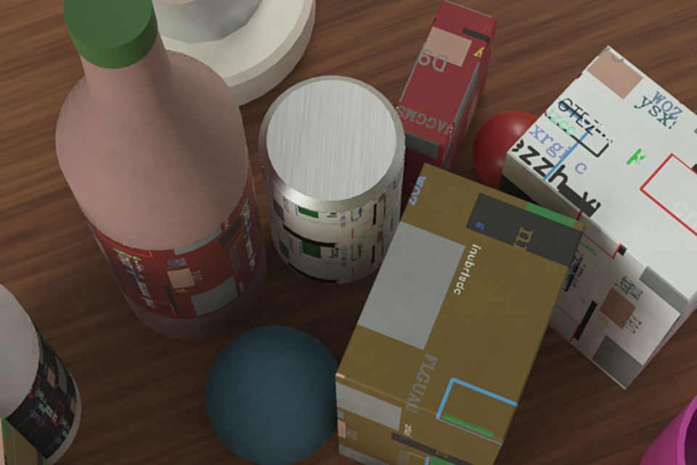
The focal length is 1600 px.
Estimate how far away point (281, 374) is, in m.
0.740
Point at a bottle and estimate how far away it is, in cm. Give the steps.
Location: (160, 173)
Opposite edges: (66, 181), (247, 149)
Span in pixels = sqrt((247 - 66)^2 + (181 - 149)^2) = 184 px
Physical span: about 7.4 cm
Distance = focal length * physical span / span in pixels = 1600 * 7.4 / 184 = 64.3 cm
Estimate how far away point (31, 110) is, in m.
0.854
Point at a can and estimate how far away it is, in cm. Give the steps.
Location: (332, 177)
Opposite edges: (263, 180), (401, 180)
Span in pixels = 401 - 263 = 138 px
Physical span: about 6.3 cm
Distance = focal length * physical span / span in pixels = 1600 * 6.3 / 138 = 73.0 cm
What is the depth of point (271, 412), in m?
0.737
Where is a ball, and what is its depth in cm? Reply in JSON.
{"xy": [273, 395], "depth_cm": 73.7}
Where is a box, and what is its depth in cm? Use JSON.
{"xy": [444, 89], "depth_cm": 76.5}
